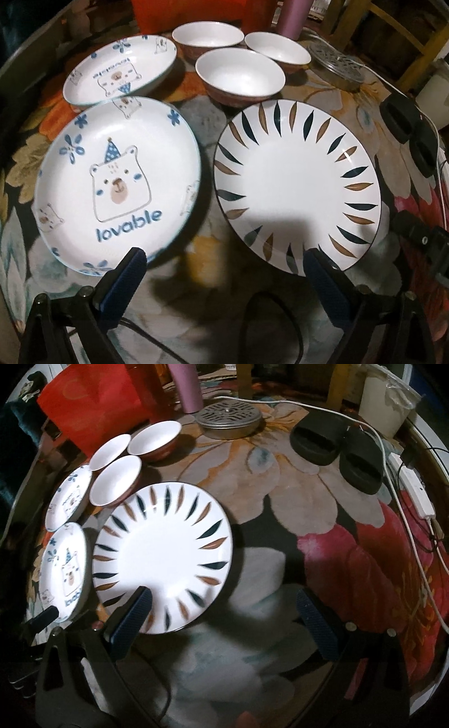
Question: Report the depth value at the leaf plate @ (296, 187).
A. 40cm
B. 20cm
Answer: B.

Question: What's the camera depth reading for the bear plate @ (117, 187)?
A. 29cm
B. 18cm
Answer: B.

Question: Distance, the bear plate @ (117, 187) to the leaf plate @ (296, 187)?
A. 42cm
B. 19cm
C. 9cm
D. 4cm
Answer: B.

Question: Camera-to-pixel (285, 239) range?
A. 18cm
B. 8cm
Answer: A.

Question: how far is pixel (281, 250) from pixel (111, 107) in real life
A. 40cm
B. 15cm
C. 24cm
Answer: C.

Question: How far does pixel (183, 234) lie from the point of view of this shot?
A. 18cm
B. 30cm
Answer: A.

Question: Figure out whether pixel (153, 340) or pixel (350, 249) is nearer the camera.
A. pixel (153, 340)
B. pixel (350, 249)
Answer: A.

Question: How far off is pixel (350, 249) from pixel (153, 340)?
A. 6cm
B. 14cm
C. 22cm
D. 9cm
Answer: C.

